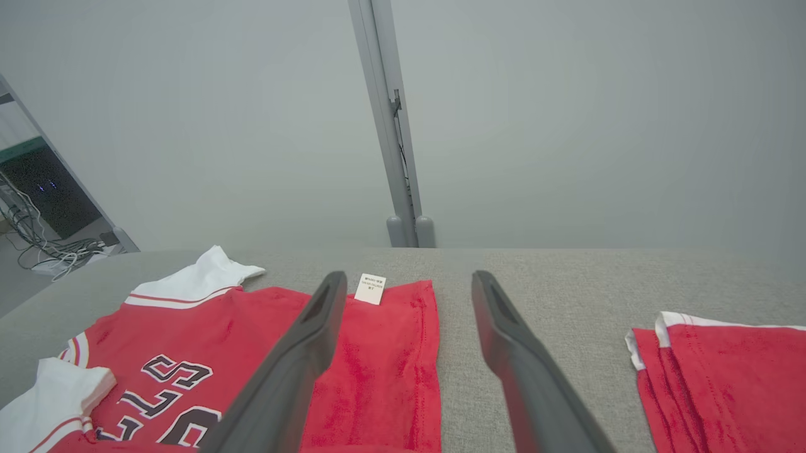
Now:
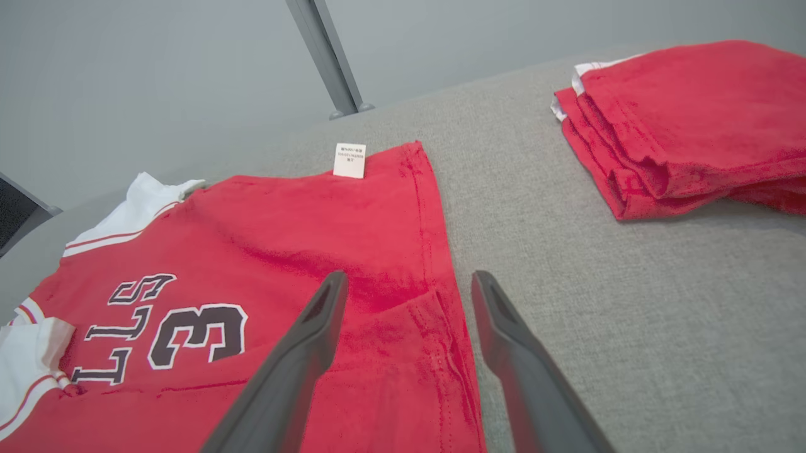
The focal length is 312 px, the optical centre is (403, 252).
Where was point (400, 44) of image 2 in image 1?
[470, 175]
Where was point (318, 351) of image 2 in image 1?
on the gripper
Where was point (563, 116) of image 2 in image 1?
[640, 364]
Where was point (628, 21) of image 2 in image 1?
[710, 200]
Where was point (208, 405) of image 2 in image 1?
out of view
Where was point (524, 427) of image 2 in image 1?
on the gripper
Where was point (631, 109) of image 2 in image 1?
[727, 404]
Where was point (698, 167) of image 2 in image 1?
out of view
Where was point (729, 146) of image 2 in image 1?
out of view
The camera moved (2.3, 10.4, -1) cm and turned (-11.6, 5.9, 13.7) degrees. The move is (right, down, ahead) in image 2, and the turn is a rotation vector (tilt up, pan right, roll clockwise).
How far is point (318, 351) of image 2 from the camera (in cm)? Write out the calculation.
Match in image 1: it moves with the camera, so can't triangulate
Depth by eye ~ 8.0 cm
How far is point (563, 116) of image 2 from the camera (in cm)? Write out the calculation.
Match in image 1: (640, 364)
Lens distortion: small
Corrected for the turn = (640, 364) rotated by (11.6, -5.9, -13.7) degrees = (597, 243)
Parallax in y = 243 - 116 = 127 px
Pixels from centre = 243 - 252 = -9 px
Depth = (focal length * move down - pixels from centre * move ahead) / parallax = (312 * 10.4 - (-9) * (-1)) / 127 = (3244.8 - 9) / 127 = 3235.8 / 127 = 25.5 cm
